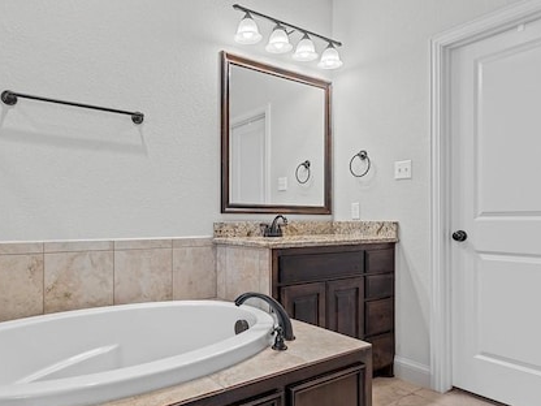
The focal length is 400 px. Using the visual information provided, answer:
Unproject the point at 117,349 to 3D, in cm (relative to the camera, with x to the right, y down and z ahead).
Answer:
(-67, 64, 168)

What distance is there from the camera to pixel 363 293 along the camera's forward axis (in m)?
2.39

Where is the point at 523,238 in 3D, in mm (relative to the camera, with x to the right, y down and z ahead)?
(1250, 182, 2123)

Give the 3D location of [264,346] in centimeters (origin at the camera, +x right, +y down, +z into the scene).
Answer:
(-2, 49, 134)

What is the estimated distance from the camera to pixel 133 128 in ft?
6.69

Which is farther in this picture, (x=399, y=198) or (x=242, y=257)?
(x=399, y=198)

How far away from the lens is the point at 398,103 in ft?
8.56

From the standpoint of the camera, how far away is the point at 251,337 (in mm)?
1302

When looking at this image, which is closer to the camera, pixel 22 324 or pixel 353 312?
pixel 22 324

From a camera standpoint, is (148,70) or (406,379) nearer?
(148,70)

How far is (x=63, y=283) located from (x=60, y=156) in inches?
23.2

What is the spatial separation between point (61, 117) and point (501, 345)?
8.20 feet

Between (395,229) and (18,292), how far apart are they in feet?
6.91

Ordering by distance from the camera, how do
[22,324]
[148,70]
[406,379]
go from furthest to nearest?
[406,379], [148,70], [22,324]

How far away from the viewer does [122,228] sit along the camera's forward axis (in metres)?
1.98

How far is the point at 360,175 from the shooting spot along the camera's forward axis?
2.81 metres

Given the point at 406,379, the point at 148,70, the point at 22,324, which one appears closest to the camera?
the point at 22,324

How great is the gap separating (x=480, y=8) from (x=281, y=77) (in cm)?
115

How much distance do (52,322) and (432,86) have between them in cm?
231

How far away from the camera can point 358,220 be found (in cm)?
281

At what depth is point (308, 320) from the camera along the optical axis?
82.6 inches

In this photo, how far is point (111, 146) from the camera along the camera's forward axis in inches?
77.3

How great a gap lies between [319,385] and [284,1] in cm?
245
